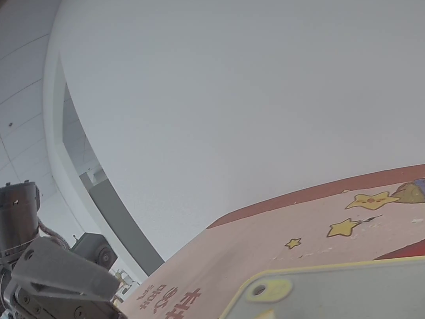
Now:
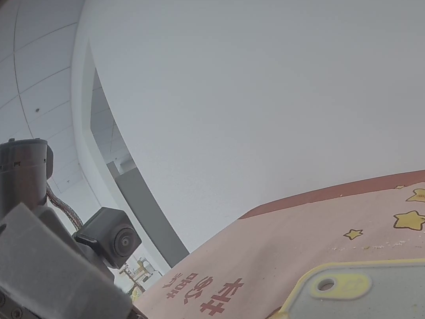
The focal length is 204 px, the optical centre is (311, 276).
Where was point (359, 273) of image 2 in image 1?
[287, 279]
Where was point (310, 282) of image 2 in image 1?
[248, 288]
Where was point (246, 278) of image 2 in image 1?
[204, 288]
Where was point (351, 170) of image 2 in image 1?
[306, 177]
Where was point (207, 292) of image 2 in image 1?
[172, 301]
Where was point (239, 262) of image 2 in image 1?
[200, 273]
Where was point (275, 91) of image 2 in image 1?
[233, 104]
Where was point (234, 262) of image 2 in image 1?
[196, 272]
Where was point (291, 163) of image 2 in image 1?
[252, 173]
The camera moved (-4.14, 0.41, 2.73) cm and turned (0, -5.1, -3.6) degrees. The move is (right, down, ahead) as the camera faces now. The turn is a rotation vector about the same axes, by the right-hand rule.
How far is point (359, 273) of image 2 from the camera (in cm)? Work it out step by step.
Same point in image 1: (287, 279)
Lens distortion: small
With the camera's turn undone = (287, 279) rotated by (0, 5.1, 3.6) degrees = (305, 278)
Disparity in x = 305 - 359 = -54 px
Pixels from centre = 305 - 311 = -6 px
Depth = (focal length × move right - pixels from centre × move ahead) / disparity = (204 × (-4.14) - (-6) × 2.73) / (-54) = (-844.56 - (-16.38)) / (-54) = -828.18 / (-54) = 15.3 cm
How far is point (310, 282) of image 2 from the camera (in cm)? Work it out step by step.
Same point in image 1: (248, 288)
Lens distortion: small
With the camera's turn undone = (248, 288) rotated by (0, 5.1, 3.6) degrees = (267, 284)
Disparity in x = 267 - 310 = -43 px
Pixels from centre = 267 - 311 = -44 px
Depth = (focal length × move right - pixels from centre × move ahead) / disparity = (204 × (-4.14) - (-44) × 2.73) / (-43) = (-844.56 - (-120.12)) / (-43) = -724.44 / (-43) = 16.8 cm
